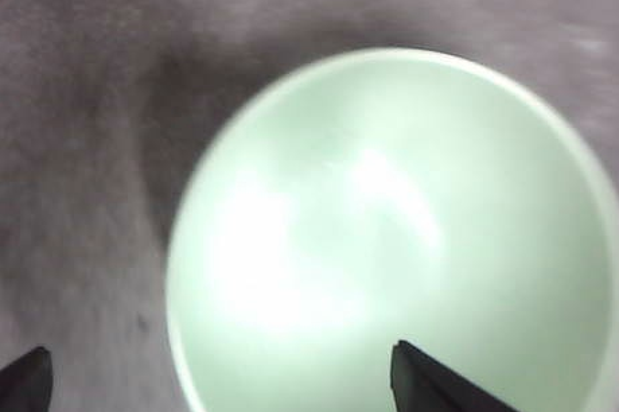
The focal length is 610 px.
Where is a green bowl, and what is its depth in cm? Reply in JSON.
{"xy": [394, 194], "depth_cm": 22.0}
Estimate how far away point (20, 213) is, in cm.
21.3
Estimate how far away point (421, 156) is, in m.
0.211
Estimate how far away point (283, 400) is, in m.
0.204
